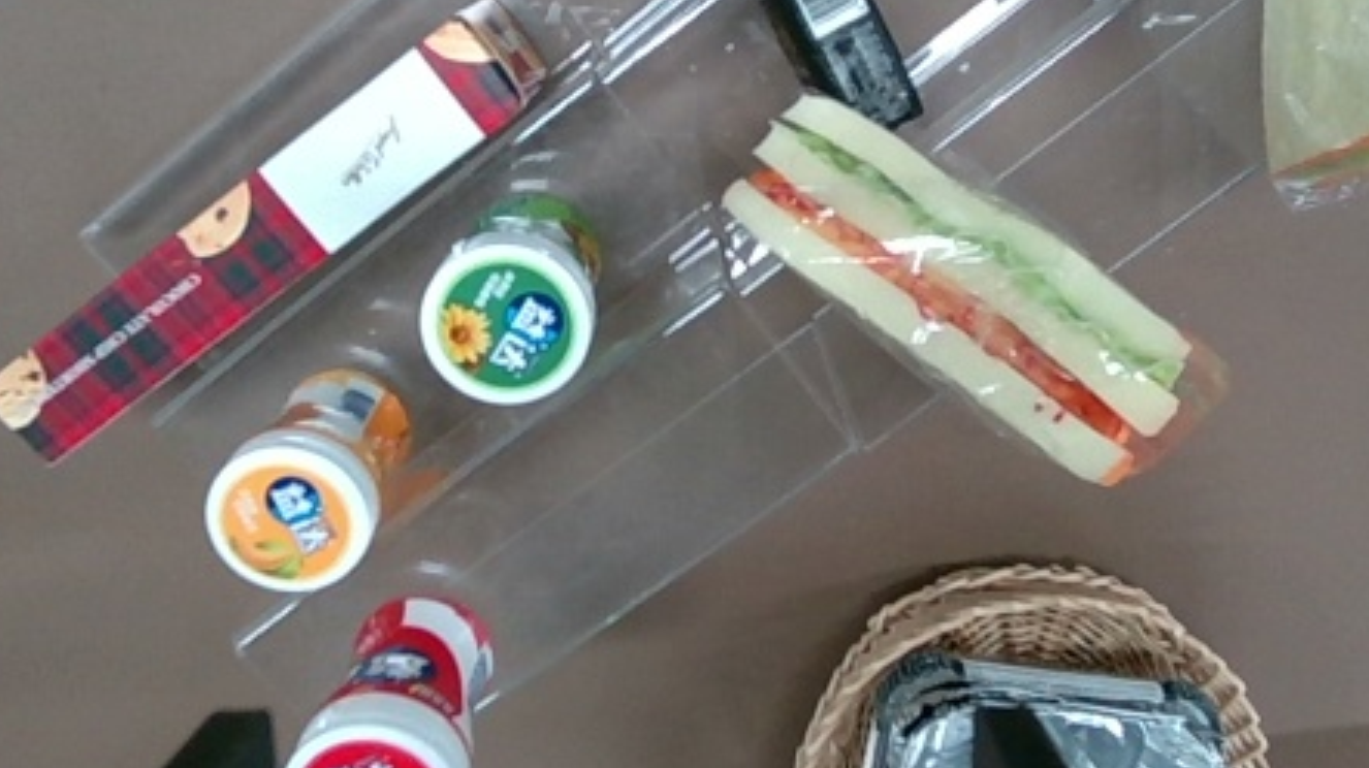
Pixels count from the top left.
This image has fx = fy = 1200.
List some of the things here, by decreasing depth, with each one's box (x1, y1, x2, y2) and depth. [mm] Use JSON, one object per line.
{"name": "white bottle green label", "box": [437, 260, 576, 390], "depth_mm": 384}
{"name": "wrapped sandwich", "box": [725, 96, 1220, 486], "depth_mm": 332}

